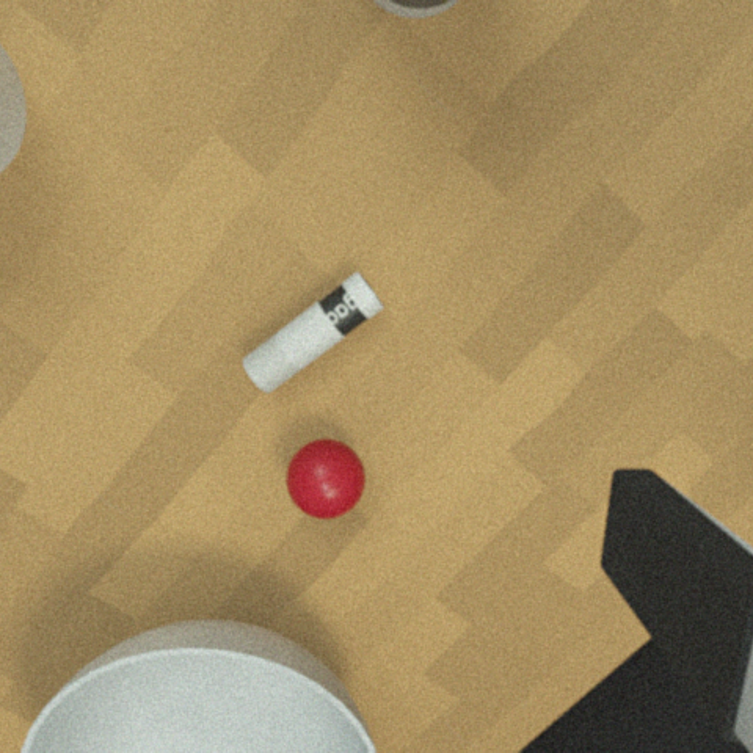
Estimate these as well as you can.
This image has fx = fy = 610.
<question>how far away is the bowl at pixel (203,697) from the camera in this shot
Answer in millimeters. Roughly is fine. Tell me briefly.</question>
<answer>Close to 365mm.</answer>
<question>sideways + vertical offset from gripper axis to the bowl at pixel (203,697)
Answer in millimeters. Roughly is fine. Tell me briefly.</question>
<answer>Translate 73mm left and 233mm down.</answer>
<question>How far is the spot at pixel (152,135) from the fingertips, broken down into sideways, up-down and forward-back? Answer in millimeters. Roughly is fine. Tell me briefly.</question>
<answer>To get to the spot at pixel (152,135): 74mm left, 80mm up and 207mm forward.</answer>
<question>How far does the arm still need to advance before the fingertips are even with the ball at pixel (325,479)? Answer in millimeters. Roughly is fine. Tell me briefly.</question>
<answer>Approx. 174mm.</answer>
